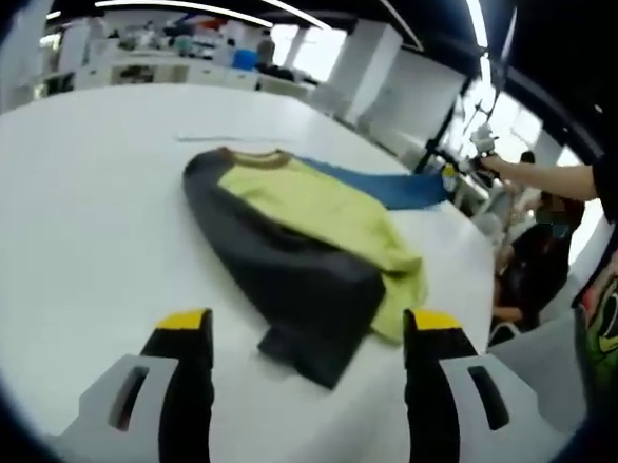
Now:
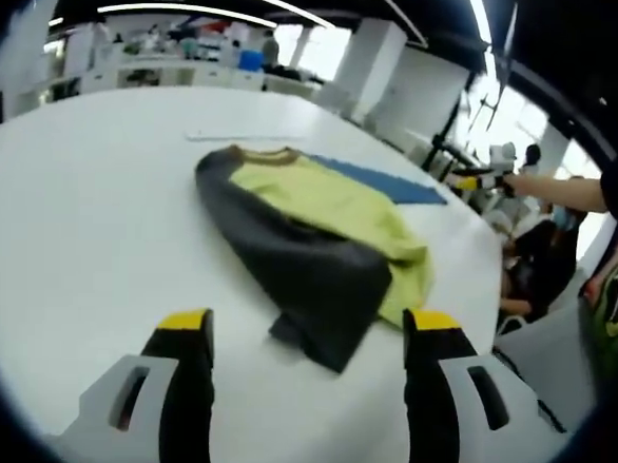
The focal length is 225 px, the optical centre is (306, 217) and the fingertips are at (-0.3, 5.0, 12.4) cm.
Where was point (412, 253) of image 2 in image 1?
[407, 264]
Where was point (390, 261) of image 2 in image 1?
[384, 272]
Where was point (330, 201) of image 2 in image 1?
[322, 208]
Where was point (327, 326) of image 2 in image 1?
[319, 341]
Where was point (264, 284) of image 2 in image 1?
[252, 296]
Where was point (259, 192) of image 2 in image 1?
[248, 197]
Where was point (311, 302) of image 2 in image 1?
[302, 316]
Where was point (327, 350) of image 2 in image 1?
[318, 365]
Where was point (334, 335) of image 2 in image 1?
[326, 350]
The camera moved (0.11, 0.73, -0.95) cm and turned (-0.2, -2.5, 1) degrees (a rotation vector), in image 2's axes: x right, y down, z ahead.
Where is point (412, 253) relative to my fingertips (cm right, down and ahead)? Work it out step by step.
Match in image 1: (407, 264)
Lens distortion: small
Corrected for the turn = (407, 264) rotated by (0.2, 2.5, -1) degrees = (420, 262)
Shift in y = 262 - 253 = 9 px, too small to triangulate
Depth ≈ 22.1 cm
Right of the camera ≈ 11.5 cm
Down from the camera ≈ 3.9 cm
Offset = (right, down, depth) - fingertips = (11.5, 3.9, 22.1) - (-0.3, 5.0, 12.4) = (11.8, -1.1, 9.7) cm
Between the fingers? no
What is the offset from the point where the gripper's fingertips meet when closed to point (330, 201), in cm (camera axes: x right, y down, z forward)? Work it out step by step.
Match in image 1: (322, 208)
Lens distortion: small
Corrected for the turn = (322, 208) rotated by (0.2, 2.5, -1) degrees = (332, 207)
Shift in y = 207 - 201 = 6 px, too small to triangulate
Depth ≈ 32.3 cm
Right of the camera ≈ 3.6 cm
Down from the camera ≈ -2.3 cm
Offset = (right, down, depth) - fingertips = (3.6, -2.3, 32.3) - (-0.3, 5.0, 12.4) = (3.9, -7.3, 19.9) cm
Between the fingers? no
